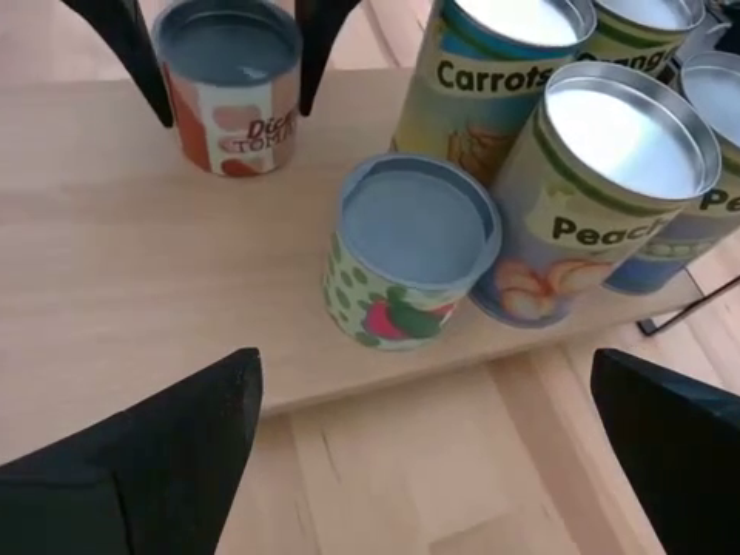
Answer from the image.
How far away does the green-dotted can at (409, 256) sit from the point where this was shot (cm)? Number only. 18.3
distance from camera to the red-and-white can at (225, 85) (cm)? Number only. 20.6
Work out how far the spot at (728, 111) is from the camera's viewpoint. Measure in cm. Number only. 19.2
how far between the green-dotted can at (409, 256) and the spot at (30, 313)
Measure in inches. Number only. 6.0
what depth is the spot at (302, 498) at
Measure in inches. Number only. 8.7
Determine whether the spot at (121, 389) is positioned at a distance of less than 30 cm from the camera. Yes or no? yes
